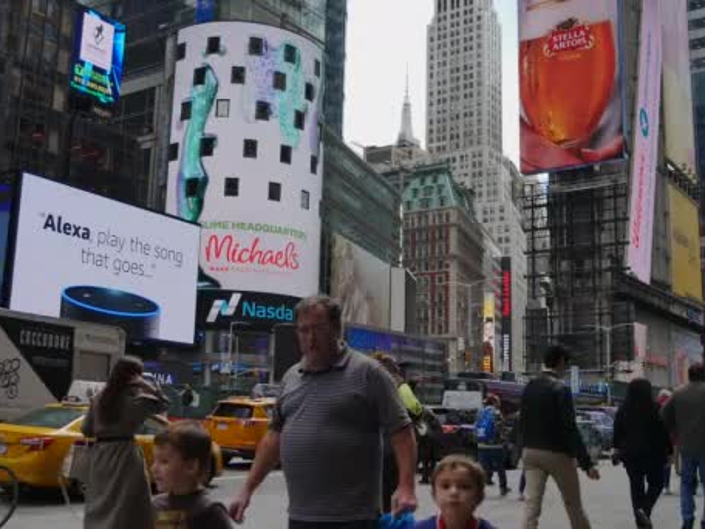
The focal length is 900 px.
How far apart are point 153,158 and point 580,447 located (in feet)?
212

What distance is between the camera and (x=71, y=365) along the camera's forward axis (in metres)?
20.7

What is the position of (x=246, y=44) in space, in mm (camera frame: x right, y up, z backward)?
(-7750, 16152, -66395)

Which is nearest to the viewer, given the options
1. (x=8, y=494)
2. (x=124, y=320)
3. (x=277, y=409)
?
(x=277, y=409)

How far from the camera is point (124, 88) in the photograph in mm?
77214

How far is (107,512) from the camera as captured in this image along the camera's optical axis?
5.42 metres

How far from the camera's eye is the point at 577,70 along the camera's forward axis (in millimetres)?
78533

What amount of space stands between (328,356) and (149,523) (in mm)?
1804

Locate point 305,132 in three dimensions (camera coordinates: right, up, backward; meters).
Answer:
(-3.55, 9.99, -68.28)

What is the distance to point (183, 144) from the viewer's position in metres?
66.3

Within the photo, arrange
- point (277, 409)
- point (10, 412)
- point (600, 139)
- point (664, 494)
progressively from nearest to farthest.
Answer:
point (277, 409) < point (664, 494) < point (10, 412) < point (600, 139)

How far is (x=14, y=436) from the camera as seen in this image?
12.2 m

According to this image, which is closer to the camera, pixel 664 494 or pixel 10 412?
pixel 664 494

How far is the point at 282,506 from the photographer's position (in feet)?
40.2

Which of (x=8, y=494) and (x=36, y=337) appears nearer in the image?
(x=8, y=494)

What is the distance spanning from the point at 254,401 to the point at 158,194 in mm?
50223

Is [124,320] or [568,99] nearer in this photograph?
[124,320]

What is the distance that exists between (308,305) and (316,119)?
216 ft

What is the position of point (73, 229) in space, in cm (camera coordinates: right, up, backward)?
(-1128, 141, -3696)

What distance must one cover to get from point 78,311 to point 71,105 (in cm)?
2321

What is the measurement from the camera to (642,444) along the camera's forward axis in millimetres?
9501

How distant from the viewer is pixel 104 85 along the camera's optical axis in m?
53.8

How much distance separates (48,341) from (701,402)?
15144 mm
